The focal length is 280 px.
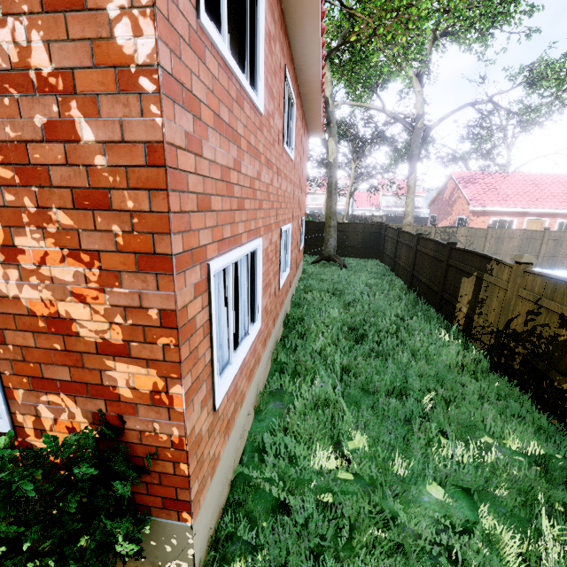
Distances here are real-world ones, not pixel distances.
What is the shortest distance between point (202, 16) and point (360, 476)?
4.83m

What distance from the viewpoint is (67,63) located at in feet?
5.06

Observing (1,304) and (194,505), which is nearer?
(1,304)

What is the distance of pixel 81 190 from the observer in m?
1.72

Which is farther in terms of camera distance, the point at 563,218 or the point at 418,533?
the point at 563,218

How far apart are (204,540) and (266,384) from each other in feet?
8.89

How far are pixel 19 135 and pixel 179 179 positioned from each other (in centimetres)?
95

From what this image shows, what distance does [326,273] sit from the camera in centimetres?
1427

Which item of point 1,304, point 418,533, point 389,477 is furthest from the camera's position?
point 389,477

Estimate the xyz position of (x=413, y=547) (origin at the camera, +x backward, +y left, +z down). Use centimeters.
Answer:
(-272, -124, 253)

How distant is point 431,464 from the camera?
12.0 ft

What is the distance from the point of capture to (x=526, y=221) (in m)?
23.3

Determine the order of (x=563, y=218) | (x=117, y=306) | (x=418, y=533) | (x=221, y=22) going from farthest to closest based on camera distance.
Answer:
1. (x=563, y=218)
2. (x=418, y=533)
3. (x=221, y=22)
4. (x=117, y=306)

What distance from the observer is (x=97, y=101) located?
5.16 ft

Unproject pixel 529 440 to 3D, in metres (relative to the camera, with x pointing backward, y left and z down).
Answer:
(-4.04, -3.50, 2.24)

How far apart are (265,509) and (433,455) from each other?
234 cm

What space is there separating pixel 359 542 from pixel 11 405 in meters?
3.40

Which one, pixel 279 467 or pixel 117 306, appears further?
pixel 279 467

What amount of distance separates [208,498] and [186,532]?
1.10ft

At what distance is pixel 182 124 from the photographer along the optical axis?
5.72 ft

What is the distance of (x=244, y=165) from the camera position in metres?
3.14

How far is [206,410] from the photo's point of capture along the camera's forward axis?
247 cm

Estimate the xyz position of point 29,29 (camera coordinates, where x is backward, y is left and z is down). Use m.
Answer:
(-1.52, 1.36, -1.36)
